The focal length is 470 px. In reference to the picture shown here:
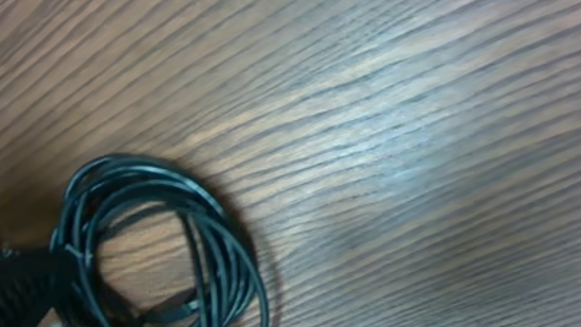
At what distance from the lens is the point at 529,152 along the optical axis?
0.20 m

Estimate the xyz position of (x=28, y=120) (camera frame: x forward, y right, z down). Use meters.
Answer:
(0.272, -0.153, -0.025)

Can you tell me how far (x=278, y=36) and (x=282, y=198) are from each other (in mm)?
79

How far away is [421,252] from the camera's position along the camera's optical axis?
0.699ft

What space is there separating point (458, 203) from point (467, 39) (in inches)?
2.81

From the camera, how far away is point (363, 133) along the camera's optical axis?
0.720 ft

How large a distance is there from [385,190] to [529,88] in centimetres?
7.4

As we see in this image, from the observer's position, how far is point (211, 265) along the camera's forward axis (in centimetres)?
23.5

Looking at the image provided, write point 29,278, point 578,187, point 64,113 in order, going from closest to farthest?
1. point 578,187
2. point 29,278
3. point 64,113

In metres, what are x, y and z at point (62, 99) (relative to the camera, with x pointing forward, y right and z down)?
(0.265, -0.129, -0.036)

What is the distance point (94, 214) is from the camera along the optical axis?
0.25 m

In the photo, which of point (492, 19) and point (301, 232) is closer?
point (492, 19)

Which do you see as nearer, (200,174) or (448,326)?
(448,326)

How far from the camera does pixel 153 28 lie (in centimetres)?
24.9

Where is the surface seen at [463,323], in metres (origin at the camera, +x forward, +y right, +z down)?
(0.208, 0.078, 0.072)

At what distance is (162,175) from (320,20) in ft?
0.36

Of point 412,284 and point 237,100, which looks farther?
point 237,100

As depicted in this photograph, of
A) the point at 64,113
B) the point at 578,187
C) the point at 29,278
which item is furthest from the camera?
the point at 64,113

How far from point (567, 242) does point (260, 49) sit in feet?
0.53

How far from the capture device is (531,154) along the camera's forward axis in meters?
0.20

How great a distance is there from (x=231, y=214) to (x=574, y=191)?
0.509 ft

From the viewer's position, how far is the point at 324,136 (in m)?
0.22

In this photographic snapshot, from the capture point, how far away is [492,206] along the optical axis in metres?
0.20
